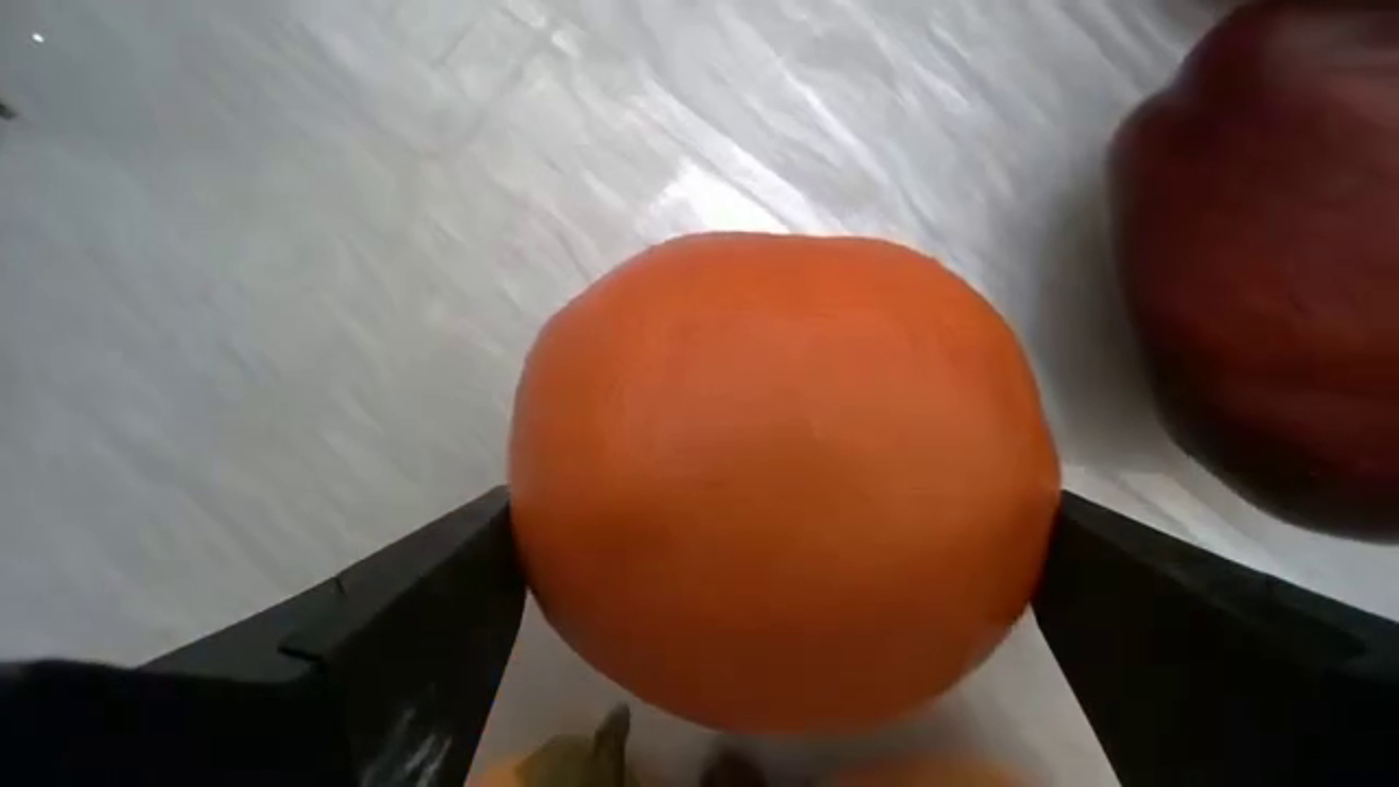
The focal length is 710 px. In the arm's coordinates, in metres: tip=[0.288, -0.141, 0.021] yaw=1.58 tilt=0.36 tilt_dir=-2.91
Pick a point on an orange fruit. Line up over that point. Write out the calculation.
Orange fruit: at (781, 473)
Going straight down, the gripper lands at: (773, 519)
Gap right in the picture ≈ 0.001 m
Gap up in the picture ≈ 0.010 m
Picture right, in the arm's axes = (cos(yaw), sin(yaw)) = (cos(1.58), sin(1.58)) = (-0.009, 1.000)
Picture up, in the arm's axes = (-sin(yaw), cos(yaw)) = (-1.000, -0.009)
Move = gap right · picture right + gap up · picture up = 0.001 · (-0.009, 1.000) + 0.010 · (-1.000, -0.009) = (-0.010, 0.001) m
New position = tip + move = (0.288, -0.141) + (-0.010, 0.001) = (0.278, -0.140) m
Length of the move = √((-0.010)² + 0.001²) = 0.010 m
Lined up before the move (within 0.02 m)? 0.010 < 0.02, so yes
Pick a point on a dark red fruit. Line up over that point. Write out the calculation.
Dark red fruit: at (1266, 261)
Going straight down, the gripper lands at: (773, 519)
Gap right in the picture ≈ 0.067 m
Gap up in the picture ≈ 0.037 m
Picture right, in the arm's axes = (cos(yaw), sin(yaw)) = (cos(1.58), sin(1.58)) = (-0.009, 1.000)
Picture up, in the arm's axes = (-sin(yaw), cos(yaw)) = (-1.000, -0.009)
Move = gap right · picture right + gap up · picture up = 0.067 · (-0.009, 1.000) + 0.037 · (-1.000, -0.009) = (-0.038, 0.067) m
New position = tip + move = (0.288, -0.141) + (-0.038, 0.067) = (0.250, -0.074) m
Length of the move = √((-0.038)² + 0.067²) = 0.077 m
Lined up before the move (within 0.02 m)? 0.077 ≥ 0.02, so no
